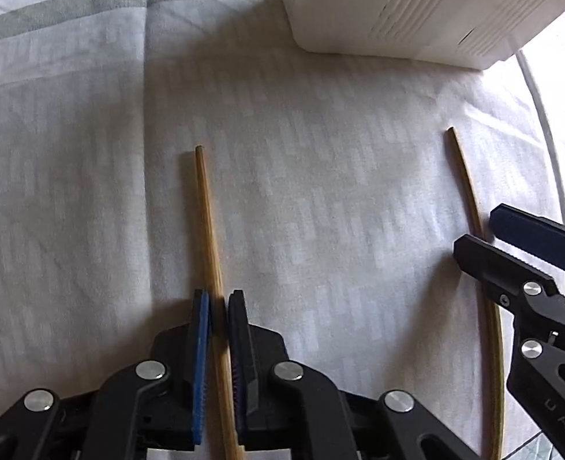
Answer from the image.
From point column 328, row 53 to the table at column 18, row 184 it is 0.152 metres.
Along the camera's viewing axis, point column 264, row 347 is 0.086 metres out.
Comparing how far point column 328, row 53 and the table at column 18, row 184 are from the camera, the nearer is the table at column 18, row 184.
